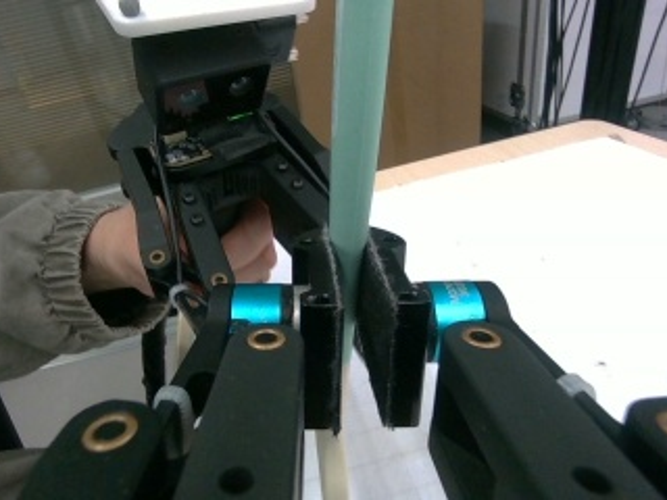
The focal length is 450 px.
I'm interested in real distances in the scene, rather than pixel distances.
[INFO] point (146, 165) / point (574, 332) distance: 28.4 centimeters
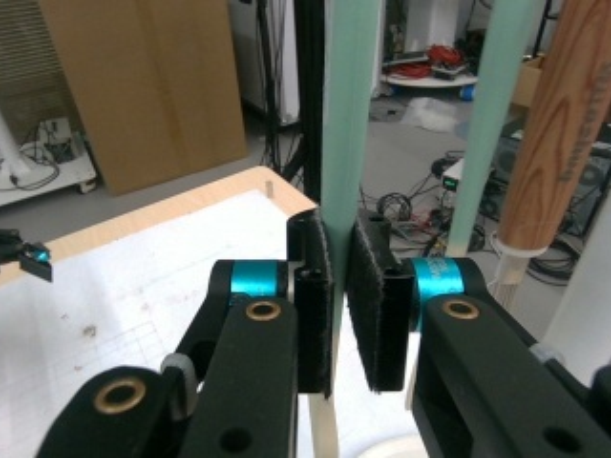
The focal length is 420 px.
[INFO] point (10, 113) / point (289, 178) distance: 170.2 centimeters
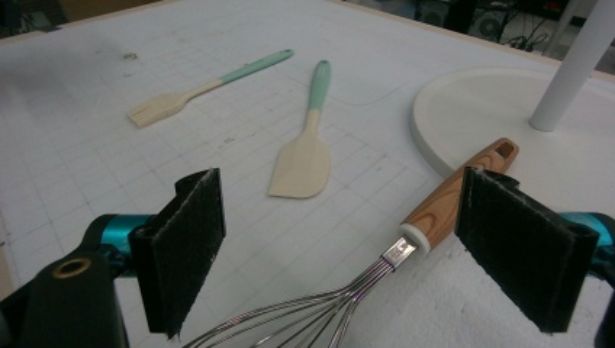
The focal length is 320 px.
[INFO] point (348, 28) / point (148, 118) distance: 30.6 centimeters
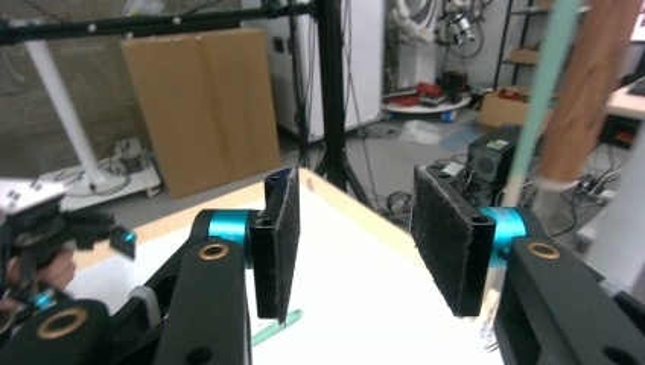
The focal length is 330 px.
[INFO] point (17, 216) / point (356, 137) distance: 241.8 centimeters
